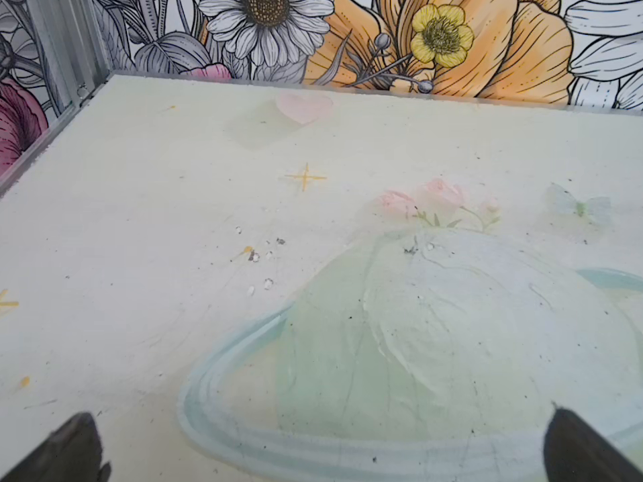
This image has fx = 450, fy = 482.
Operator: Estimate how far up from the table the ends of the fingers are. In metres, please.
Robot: 0.110 meters
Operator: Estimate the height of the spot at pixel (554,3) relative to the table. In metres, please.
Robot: 0.077 meters
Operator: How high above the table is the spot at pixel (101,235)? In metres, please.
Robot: 0.000 meters
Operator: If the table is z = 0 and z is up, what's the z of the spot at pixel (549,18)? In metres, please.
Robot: 0.064 meters
